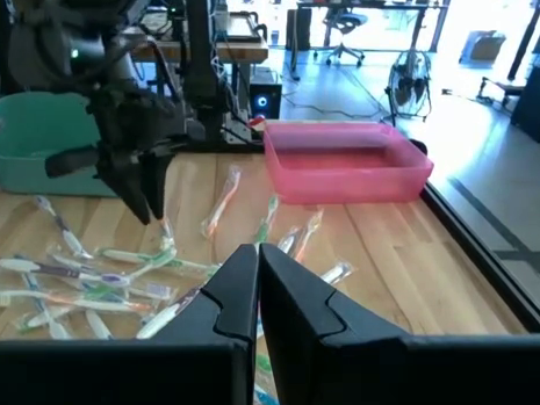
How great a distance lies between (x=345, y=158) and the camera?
0.767 m

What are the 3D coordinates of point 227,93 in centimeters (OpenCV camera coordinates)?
(-8.1, -20.2, 69.2)

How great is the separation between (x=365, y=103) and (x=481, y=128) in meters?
0.962

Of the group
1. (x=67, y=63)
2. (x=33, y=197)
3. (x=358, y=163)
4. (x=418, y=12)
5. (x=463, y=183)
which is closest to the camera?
(x=67, y=63)

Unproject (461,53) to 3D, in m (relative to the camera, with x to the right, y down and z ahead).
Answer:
(2.067, -1.619, 4.305)

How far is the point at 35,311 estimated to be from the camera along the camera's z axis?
0.387 meters

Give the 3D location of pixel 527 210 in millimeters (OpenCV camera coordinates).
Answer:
(1435, 45, 2268)

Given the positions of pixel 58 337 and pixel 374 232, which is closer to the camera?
pixel 58 337

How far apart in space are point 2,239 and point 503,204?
97.62 inches

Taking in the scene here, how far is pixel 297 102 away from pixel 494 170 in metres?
1.626

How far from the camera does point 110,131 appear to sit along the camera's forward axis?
373mm

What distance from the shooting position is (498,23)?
158.06 inches

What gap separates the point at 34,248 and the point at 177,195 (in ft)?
0.741

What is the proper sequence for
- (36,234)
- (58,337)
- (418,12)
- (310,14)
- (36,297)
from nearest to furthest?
(58,337), (36,297), (36,234), (418,12), (310,14)

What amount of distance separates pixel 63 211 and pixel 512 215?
7.651 feet

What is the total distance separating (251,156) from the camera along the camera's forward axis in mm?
751

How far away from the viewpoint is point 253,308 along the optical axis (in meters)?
0.069

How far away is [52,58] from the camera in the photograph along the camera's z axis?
30.1cm

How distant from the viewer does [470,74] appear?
416.1 cm

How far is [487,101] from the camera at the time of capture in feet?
12.696

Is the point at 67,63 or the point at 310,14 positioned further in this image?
the point at 310,14

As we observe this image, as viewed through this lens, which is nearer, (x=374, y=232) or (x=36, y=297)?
(x=36, y=297)

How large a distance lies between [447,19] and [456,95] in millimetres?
873
